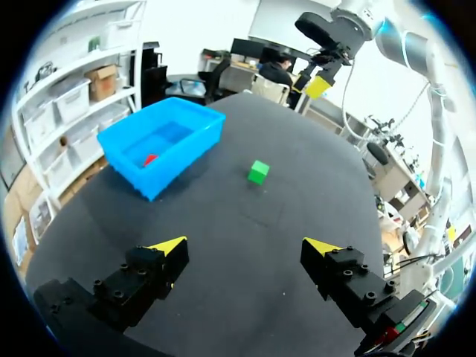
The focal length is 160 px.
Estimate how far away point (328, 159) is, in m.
0.475
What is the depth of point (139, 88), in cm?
95.3
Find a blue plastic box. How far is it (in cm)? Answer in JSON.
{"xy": [175, 129], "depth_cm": 35.4}
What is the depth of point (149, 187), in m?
0.200
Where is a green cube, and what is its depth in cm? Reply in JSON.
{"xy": [258, 172], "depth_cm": 29.2}
